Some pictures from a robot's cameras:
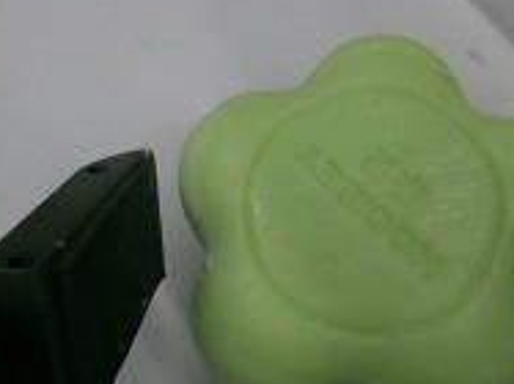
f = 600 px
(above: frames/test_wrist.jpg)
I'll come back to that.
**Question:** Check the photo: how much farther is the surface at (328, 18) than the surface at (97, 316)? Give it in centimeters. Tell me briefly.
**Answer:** 6.3 centimetres, approximately.

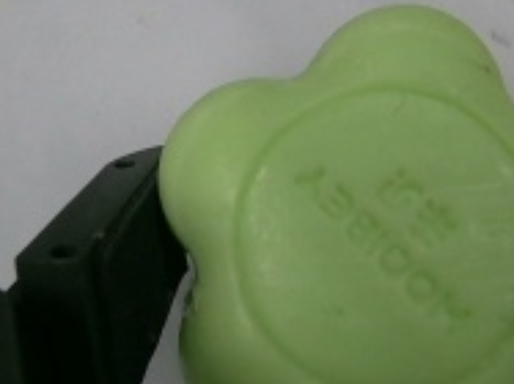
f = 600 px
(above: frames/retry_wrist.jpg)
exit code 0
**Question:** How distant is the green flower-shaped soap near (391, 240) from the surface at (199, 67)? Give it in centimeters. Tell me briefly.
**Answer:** Just about 7.3 centimetres.

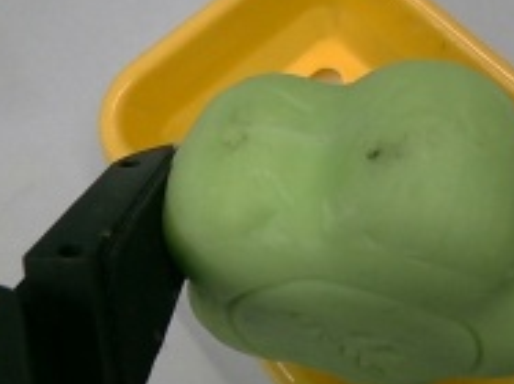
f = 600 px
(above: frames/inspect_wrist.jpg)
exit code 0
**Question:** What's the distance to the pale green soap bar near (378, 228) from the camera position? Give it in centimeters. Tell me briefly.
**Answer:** The depth is 6.7 centimetres.

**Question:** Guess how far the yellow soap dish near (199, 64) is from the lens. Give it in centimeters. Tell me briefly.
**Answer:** That's 17.6 centimetres.

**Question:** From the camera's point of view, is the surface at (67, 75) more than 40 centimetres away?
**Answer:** No.

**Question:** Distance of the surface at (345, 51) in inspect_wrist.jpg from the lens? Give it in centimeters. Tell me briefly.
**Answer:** Approximately 18.4 centimetres.

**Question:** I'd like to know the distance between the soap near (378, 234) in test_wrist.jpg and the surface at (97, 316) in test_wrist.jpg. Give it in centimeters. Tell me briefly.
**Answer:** Approximately 3.9 centimetres.

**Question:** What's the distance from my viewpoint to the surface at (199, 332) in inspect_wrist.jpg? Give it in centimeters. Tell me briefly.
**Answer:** It's about 17.4 centimetres away.

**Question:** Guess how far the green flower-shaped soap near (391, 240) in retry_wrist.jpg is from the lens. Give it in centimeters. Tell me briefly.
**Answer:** Looks like 6.7 centimetres.

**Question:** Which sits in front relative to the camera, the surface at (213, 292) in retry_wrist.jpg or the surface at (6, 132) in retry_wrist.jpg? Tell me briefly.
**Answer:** the surface at (213, 292) in retry_wrist.jpg

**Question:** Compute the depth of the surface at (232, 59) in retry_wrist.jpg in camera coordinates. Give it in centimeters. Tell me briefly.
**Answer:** About 12.6 centimetres.

